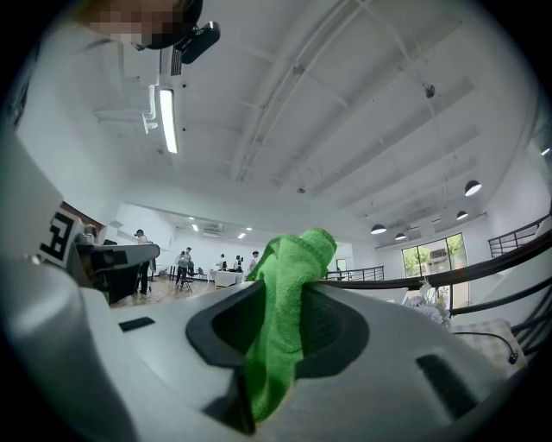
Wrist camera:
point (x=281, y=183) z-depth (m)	3.79
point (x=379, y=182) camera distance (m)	3.40
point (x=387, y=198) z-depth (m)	3.83
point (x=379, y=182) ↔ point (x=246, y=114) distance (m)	4.15
